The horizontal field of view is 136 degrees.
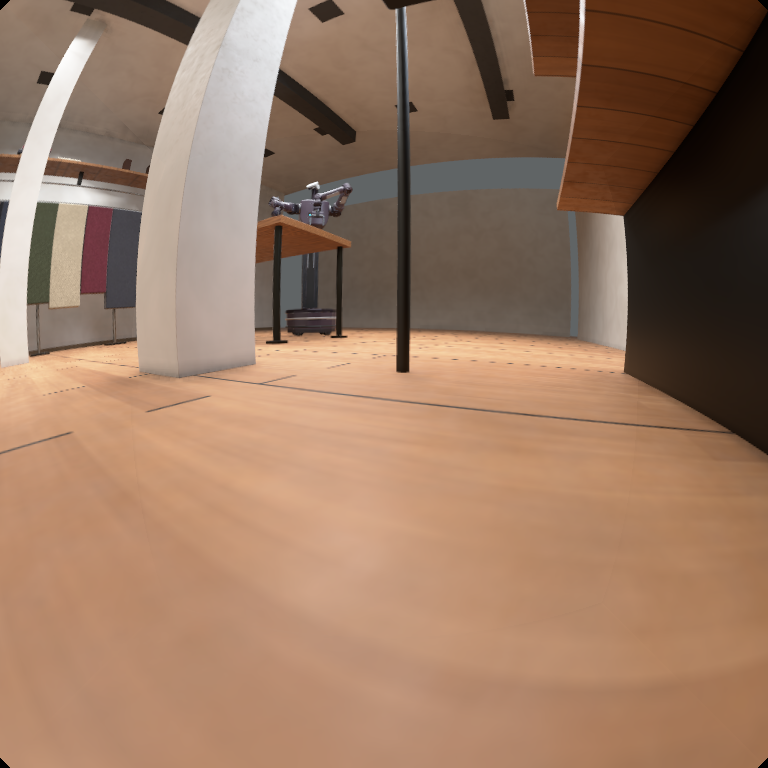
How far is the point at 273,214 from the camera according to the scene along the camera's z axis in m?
2.27

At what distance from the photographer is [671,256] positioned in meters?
0.50

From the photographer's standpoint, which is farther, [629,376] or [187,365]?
[629,376]

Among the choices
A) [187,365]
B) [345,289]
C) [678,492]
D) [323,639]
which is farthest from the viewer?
[345,289]

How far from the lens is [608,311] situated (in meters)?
2.78

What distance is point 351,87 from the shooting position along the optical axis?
2.93 m

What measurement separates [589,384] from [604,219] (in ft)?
10.67

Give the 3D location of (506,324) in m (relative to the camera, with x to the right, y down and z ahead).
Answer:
(2.673, -1.298, 6.626)

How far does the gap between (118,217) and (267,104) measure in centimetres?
369.6

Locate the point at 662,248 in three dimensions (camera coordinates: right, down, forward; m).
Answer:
(0.690, -0.336, 0.538)

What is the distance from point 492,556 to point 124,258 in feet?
15.26

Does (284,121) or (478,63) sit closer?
(478,63)

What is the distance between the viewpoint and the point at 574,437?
0.33 meters

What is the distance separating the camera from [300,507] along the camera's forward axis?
205 mm

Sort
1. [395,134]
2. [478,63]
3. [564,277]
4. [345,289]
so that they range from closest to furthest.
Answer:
[478,63]
[395,134]
[564,277]
[345,289]

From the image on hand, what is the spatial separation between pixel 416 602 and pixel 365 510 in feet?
0.28

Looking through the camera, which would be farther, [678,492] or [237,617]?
[678,492]

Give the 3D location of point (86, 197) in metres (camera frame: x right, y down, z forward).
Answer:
(-4.311, -2.702, 2.674)

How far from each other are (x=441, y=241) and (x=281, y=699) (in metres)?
7.73

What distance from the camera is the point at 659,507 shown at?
0.17m

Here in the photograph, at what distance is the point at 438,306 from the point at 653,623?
24.437ft

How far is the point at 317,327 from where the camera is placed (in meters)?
2.93

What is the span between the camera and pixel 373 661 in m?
0.09
